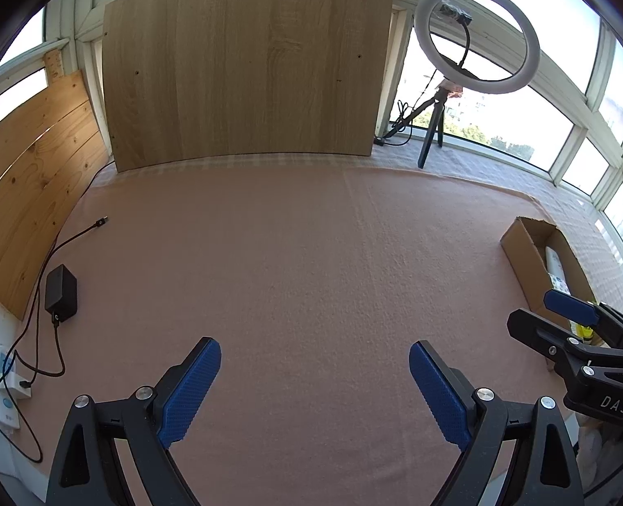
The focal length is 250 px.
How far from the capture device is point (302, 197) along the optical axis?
38.0cm

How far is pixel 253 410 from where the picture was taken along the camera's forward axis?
0.192 meters

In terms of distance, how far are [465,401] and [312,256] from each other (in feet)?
0.845

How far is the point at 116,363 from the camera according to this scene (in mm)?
195

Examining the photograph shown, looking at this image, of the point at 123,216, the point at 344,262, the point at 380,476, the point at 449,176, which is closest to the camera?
the point at 380,476

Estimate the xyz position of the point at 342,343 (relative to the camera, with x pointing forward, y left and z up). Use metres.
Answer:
(0.242, -0.031, -0.092)

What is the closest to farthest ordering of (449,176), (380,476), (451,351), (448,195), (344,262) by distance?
(380,476) < (451,351) < (344,262) < (448,195) < (449,176)

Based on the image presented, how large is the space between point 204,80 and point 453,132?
677 mm

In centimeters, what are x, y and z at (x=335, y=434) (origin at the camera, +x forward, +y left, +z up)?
(18.3, -2.2, -16.3)

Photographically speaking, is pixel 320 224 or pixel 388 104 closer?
pixel 320 224

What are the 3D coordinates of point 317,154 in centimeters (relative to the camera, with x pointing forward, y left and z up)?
(47.3, -1.0, 19.6)

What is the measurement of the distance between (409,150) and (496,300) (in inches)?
15.89

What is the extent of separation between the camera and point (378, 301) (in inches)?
10.89

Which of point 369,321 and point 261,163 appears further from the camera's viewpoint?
point 261,163

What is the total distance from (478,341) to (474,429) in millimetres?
259

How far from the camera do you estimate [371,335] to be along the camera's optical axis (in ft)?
0.818

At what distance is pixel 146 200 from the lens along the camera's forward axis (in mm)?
359

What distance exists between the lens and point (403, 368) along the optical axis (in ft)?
0.746

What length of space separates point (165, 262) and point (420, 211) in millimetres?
391

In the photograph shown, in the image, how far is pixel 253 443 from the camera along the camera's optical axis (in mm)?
172

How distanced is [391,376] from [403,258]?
0.520ft

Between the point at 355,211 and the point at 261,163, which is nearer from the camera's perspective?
the point at 355,211

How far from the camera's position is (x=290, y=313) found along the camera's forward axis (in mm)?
259
